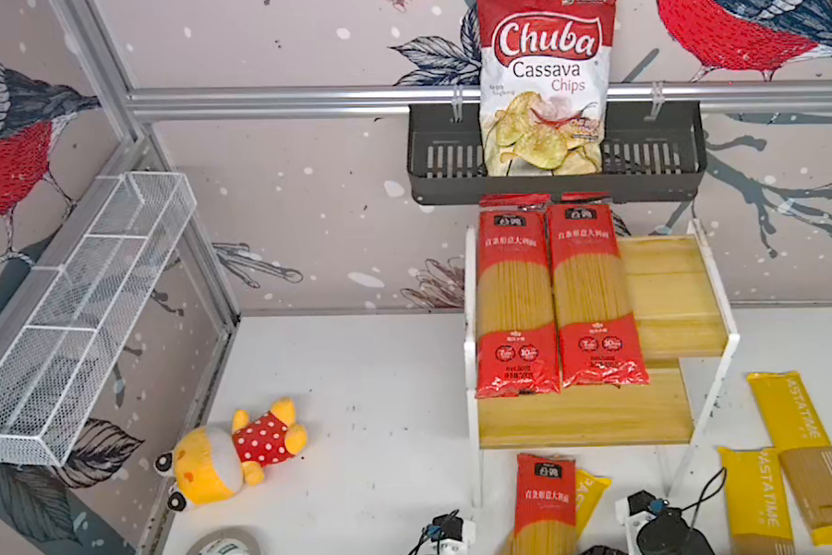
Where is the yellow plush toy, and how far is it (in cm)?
(207, 463), 94.5 cm
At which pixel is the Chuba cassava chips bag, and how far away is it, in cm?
(546, 48), 85.4 cm
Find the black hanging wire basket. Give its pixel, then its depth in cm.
(653, 151), 96.3 cm
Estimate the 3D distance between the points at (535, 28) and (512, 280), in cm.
33.7
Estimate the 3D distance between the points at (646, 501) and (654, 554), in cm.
14.9
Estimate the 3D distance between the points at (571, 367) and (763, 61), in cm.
57.7
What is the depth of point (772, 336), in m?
1.239
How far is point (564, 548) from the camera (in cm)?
90.0
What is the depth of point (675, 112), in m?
0.937
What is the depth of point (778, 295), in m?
1.254
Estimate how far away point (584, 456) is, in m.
1.021
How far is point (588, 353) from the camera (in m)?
0.696
